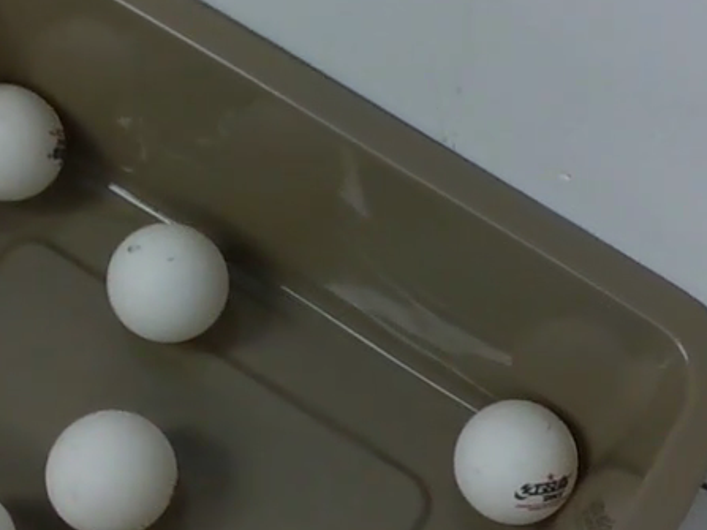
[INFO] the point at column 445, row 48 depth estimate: 39.0cm
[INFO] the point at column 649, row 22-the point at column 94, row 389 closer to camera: The point at column 649, row 22
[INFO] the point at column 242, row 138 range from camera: 46.3cm
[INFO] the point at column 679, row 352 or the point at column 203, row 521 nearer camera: The point at column 679, row 352
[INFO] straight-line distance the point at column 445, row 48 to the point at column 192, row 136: 12.0cm
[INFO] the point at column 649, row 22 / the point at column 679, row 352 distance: 11.6cm
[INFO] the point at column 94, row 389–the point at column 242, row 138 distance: 10.3cm
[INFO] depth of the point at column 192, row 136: 47.9cm
